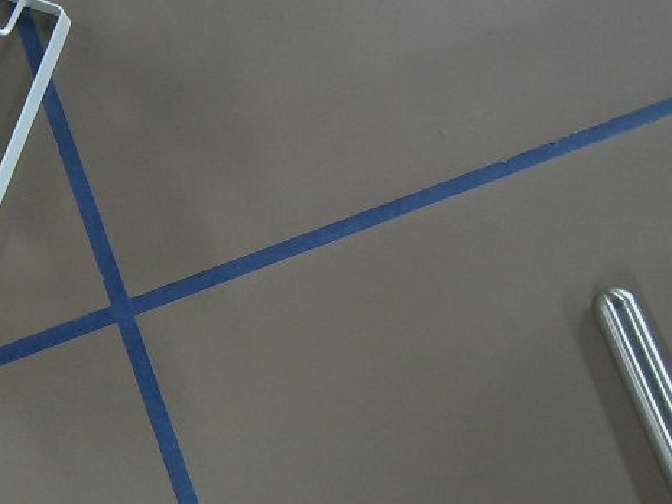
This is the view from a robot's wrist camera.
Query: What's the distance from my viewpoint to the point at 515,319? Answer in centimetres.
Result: about 38.0 cm
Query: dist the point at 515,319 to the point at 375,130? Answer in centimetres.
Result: about 13.5 cm
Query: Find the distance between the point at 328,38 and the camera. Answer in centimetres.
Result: about 39.8 cm
